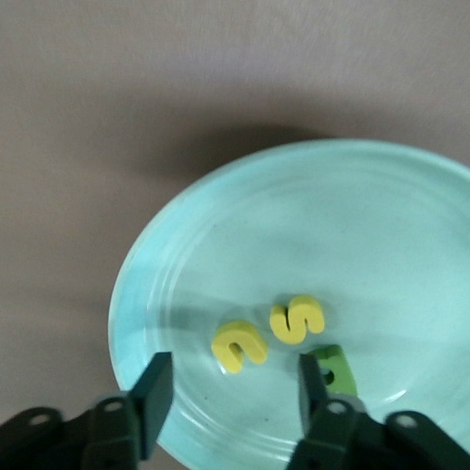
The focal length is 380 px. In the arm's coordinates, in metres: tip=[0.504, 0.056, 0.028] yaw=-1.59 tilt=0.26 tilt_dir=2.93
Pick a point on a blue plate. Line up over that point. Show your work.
Blue plate: at (433, 276)
Where the gripper would land: (242, 343)
Error right in the image ≈ 0.088 m
Error up in the image ≈ 0.035 m
Image right, in the arm's axes = (cos(yaw), sin(yaw)) = (cos(-1.59), sin(-1.59)) = (-0.019, -1.000)
Image up, in the arm's axes = (-sin(yaw), cos(yaw)) = (1.000, -0.019)
Move = error right × image right + error up × image up = 0.088 × (-0.019, -1.000) + 0.035 × (1.000, -0.019) = (0.033, -0.089) m
New position = tip + move = (0.504, 0.056) + (0.033, -0.089) = (0.537, -0.033) m
Distance to move = √(0.033² + (-0.089)²) = 0.095 m
Lined up before the move (within 0.02 m)? 0.095 ≥ 0.02, so no
